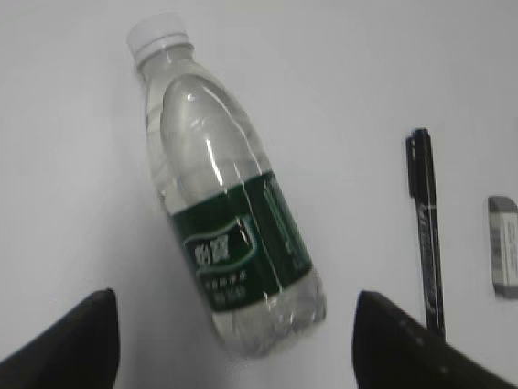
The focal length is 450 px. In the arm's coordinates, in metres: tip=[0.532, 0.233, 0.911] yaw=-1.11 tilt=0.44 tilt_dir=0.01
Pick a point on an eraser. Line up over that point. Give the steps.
Eraser: at (501, 259)
Spot straight below the gripper: (181, 270)
Offset right in the image: about 0.203 m
Offset up in the image: about 0.005 m
Image right, in the arm's axes = (cos(yaw), sin(yaw)) = (cos(-1.11), sin(-1.11)) = (0.445, -0.896)
Image up, in the arm's axes = (-sin(yaw), cos(yaw)) = (0.896, 0.445)
Move = offset right * image right + offset up * image up = 0.203 * (0.445, -0.896) + 0.005 * (0.896, 0.445) = (0.095, -0.180) m
Target = tip + move = (0.532, 0.233) + (0.095, -0.180) = (0.627, 0.053) m
Length of the move = sqrt(0.095^2 + (-0.180)^2) = 0.204 m
Lined up to begin with (within 0.02 m)? 0.204 >= 0.02, so no
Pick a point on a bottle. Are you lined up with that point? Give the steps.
Bottle: at (225, 230)
Spot straight below the gripper: (181, 270)
Offset right in the image: about 0.016 m
Offset up in the image: about 0.025 m
Image right, in the arm's axes = (cos(yaw), sin(yaw)) = (cos(-1.11), sin(-1.11)) = (0.445, -0.896)
Image up, in the arm's axes = (-sin(yaw), cos(yaw)) = (0.896, 0.445)
Move = offset right * image right + offset up * image up = 0.016 * (0.445, -0.896) + 0.025 * (0.896, 0.445) = (0.030, -0.003) m
Target = tip + move = (0.532, 0.233) + (0.030, -0.003) = (0.562, 0.230) m
Length of the move = sqrt(0.030^2 + (-0.003)^2) = 0.030 m
Lined up (within 0.02 m)? 0.030 >= 0.02, so no
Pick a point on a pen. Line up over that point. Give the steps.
Pen: at (426, 233)
Spot straight below the gripper: (181, 270)
Offset right in the image: about 0.152 m
Offset up in the image: about 0.021 m
Image right, in the arm's axes = (cos(yaw), sin(yaw)) = (cos(-1.11), sin(-1.11)) = (0.445, -0.896)
Image up, in the arm's axes = (-sin(yaw), cos(yaw)) = (0.896, 0.445)
Move = offset right * image right + offset up * image up = 0.152 * (0.445, -0.896) + 0.021 * (0.896, 0.445) = (0.086, -0.127) m
Target = tip + move = (0.532, 0.233) + (0.086, -0.127) = (0.618, 0.106) m
Length of the move = sqrt(0.086^2 + (-0.127)^2) = 0.153 m
Lined up to begin with (within 0.02 m)? 0.153 >= 0.02, so no
